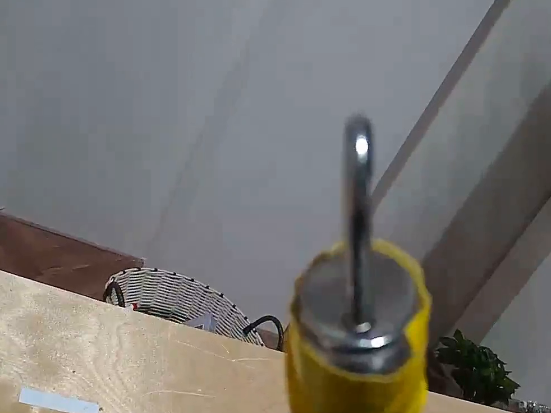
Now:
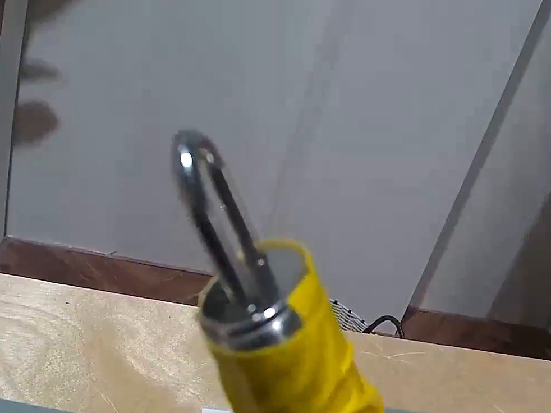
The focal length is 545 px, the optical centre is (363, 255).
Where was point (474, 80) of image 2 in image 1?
[395, 99]
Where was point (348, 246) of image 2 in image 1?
[247, 241]
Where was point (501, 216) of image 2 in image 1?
[403, 234]
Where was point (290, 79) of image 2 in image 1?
[214, 63]
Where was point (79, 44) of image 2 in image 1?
out of view
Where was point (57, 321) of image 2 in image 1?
out of view
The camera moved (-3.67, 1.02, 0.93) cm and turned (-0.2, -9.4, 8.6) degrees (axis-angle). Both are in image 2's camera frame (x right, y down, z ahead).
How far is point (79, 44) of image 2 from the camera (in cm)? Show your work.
Same point in image 1: out of view, so can't triangulate
Depth by eye ≈ 141.3 cm
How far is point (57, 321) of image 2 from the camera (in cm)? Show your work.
Same point in image 1: out of view, so can't triangulate
Depth by eye ≈ 32.4 cm
